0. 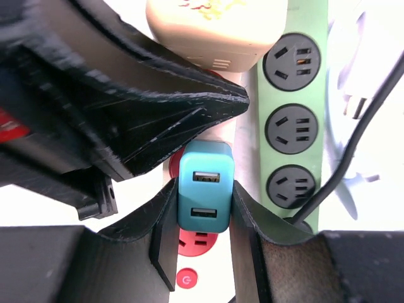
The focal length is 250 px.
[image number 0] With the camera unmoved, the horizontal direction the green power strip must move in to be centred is left.
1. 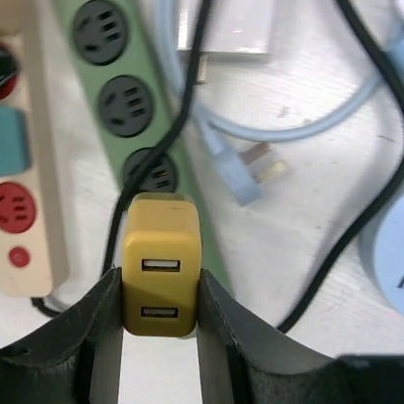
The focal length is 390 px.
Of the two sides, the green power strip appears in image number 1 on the left.
